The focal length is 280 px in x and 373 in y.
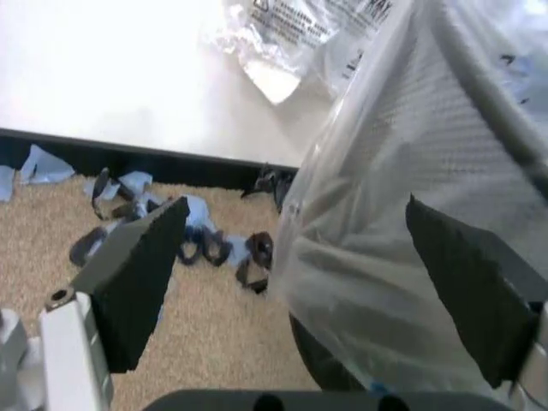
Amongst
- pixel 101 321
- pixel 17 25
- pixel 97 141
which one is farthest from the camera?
pixel 97 141

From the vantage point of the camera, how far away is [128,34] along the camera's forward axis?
360mm

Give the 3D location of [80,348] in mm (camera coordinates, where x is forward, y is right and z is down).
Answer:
(62, -43, 23)

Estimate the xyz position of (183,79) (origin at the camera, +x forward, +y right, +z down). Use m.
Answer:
(0.412, -0.131, -0.146)

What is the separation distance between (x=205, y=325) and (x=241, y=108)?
0.868 ft

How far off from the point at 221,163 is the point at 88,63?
223 millimetres

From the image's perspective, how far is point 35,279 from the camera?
330mm

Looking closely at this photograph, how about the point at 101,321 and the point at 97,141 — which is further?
the point at 97,141

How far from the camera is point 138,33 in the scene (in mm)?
363

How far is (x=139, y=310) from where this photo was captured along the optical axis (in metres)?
0.087

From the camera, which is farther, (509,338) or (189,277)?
(189,277)

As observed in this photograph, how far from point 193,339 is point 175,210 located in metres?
0.279

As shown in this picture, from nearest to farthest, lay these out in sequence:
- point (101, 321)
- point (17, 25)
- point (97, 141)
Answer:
point (101, 321) < point (17, 25) < point (97, 141)

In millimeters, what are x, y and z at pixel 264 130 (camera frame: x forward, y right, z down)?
(504, -14, -108)

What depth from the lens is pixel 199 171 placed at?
499mm

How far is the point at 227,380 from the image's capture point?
34.2 cm

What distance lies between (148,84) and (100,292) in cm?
38.5

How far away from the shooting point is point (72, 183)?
16.46 inches

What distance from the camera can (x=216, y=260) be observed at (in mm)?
430

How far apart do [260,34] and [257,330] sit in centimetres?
29.6

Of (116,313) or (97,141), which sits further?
(97,141)

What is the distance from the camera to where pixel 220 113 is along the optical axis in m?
0.459

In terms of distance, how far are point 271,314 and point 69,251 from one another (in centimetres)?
28.1
